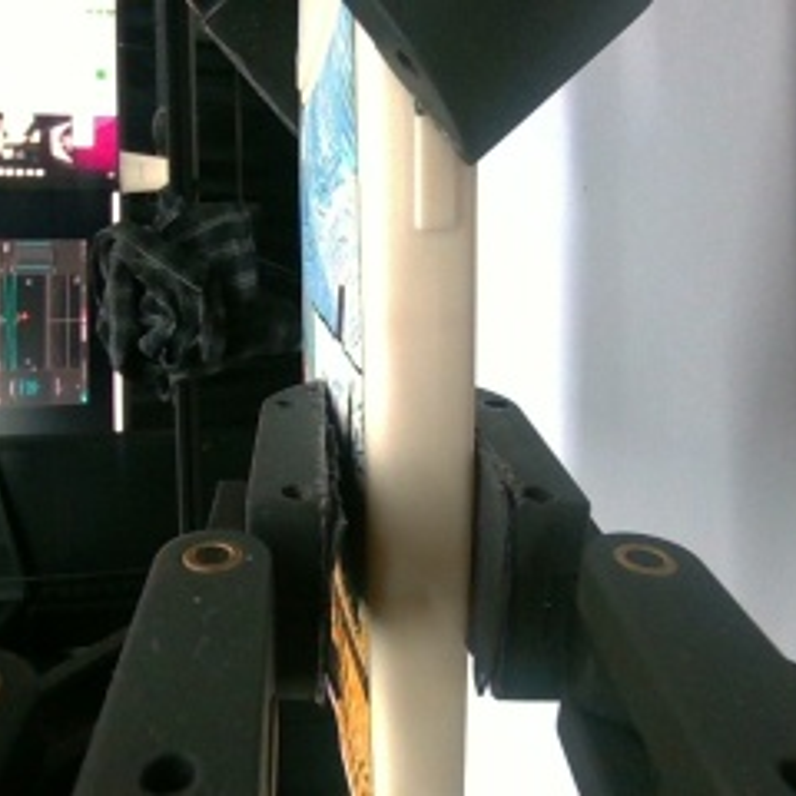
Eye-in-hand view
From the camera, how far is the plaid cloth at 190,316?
97.2 centimeters, roughly.

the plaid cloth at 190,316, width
25.4 centimeters

